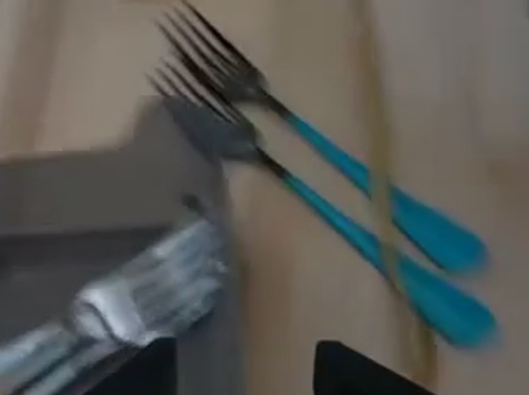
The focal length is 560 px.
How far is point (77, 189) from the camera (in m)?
0.261
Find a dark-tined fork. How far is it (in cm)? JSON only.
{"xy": [214, 123], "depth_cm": 25.3}
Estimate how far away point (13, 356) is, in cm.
21.9
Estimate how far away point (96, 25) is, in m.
0.290
